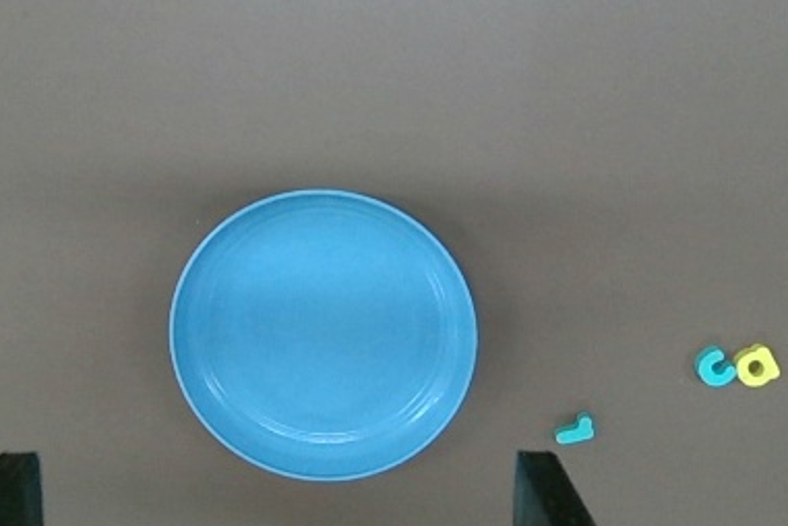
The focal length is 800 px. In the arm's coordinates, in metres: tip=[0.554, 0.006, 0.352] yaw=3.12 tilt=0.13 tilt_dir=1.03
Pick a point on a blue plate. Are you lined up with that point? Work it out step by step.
Blue plate: pixel (321, 334)
Spot straight below the gripper: (349, 153)
Gap right in the picture ≈ -0.020 m
Gap up in the picture ≈ -0.120 m
Picture right, in the arm's axes = (cos(yaw), sin(yaw)) = (cos(3.12), sin(3.12)) = (-1.000, 0.022)
Picture up, in the arm's axes = (-sin(yaw), cos(yaw)) = (-0.022, -1.000)
Move = gap right · picture right + gap up · picture up = -0.020 · (-1.000, 0.022) + (-0.120) · (-0.022, -1.000) = (0.023, 0.120) m
New position = tip + move = (0.554, 0.006) + (0.023, 0.120) = (0.577, 0.126) m
Distance to move = √(0.023² + 0.120²) = 0.122 m
Lined up (within 0.02 m)? 0.122 ≥ 0.02, so no
